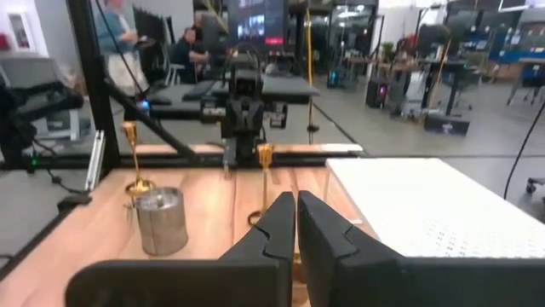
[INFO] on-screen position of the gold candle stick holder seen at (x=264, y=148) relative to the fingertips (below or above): Above.
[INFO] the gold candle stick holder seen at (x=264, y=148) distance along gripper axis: 37.1 cm.
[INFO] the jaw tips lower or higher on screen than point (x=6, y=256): Higher.
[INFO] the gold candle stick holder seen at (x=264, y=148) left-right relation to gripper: Left.
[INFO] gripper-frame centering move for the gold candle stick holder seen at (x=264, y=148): 2.2 cm left, 10.6 cm down.
